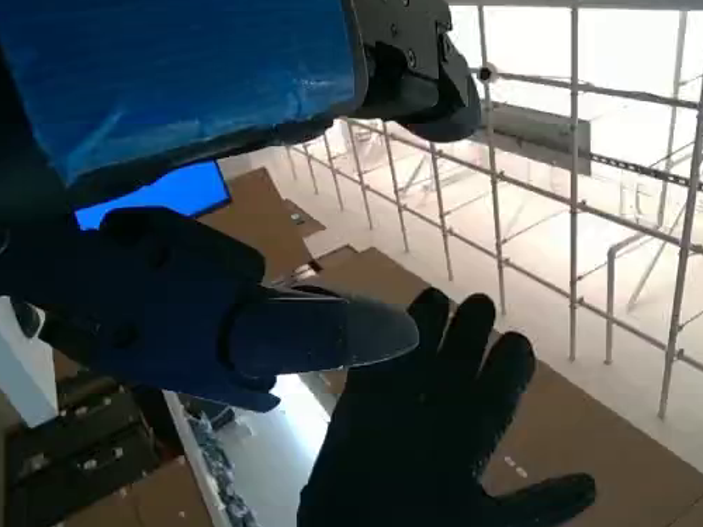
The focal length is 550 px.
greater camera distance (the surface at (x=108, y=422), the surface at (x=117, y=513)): the surface at (x=108, y=422)
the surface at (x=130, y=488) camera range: 2.31 m
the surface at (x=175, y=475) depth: 2.35 m
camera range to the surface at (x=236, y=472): 2.59 m
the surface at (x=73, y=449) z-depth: 2.54 m
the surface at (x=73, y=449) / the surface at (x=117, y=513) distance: 0.49 m
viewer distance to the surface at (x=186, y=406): 2.84 m
